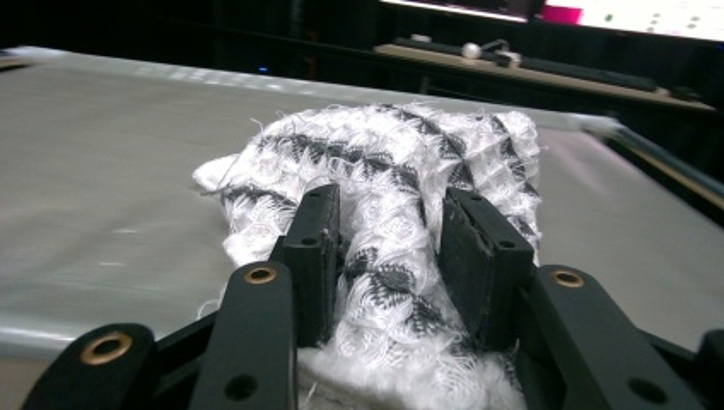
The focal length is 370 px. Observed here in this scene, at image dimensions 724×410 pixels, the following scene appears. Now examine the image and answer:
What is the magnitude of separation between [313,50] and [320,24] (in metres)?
0.871

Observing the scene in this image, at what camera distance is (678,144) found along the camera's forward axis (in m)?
1.623

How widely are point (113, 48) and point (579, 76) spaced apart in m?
1.611

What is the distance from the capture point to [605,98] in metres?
1.041

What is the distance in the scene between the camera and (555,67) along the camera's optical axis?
1.242 m

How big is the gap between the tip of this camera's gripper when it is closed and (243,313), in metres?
0.060

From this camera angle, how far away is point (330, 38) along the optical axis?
181.5cm

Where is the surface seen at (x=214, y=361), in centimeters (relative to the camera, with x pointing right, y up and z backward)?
(-2.0, -2.2, -5.1)

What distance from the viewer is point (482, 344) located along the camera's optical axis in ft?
0.262

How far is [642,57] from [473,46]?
2.067 feet

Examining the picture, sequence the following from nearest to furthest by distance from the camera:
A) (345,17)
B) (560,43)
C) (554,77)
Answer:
(554,77) → (560,43) → (345,17)

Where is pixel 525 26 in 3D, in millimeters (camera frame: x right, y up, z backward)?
(643, 700, -1448)

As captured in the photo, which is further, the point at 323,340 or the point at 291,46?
the point at 291,46

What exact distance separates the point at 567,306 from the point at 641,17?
5.237ft

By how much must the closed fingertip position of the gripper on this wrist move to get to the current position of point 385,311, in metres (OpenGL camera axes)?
(-0.003, -0.018, 0.028)

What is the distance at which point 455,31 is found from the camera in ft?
5.115

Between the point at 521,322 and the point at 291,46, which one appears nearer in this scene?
the point at 521,322

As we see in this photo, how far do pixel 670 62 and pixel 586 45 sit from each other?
0.911 feet

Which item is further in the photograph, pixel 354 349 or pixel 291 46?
pixel 291 46

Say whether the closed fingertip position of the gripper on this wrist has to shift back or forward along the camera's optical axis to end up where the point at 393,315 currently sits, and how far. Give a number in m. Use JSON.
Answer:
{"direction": "back", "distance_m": 0.029}

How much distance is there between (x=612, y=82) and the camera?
1.159m

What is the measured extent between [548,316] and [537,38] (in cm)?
167.5

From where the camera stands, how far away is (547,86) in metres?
1.085

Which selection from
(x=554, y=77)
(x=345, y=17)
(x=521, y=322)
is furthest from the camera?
(x=345, y=17)

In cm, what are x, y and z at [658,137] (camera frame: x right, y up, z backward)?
(132.0, 29.8, -163.5)

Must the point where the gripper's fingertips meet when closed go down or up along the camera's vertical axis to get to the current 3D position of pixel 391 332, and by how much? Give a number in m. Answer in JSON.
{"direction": "down", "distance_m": 0.022}

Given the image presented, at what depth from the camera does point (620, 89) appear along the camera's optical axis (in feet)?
3.616
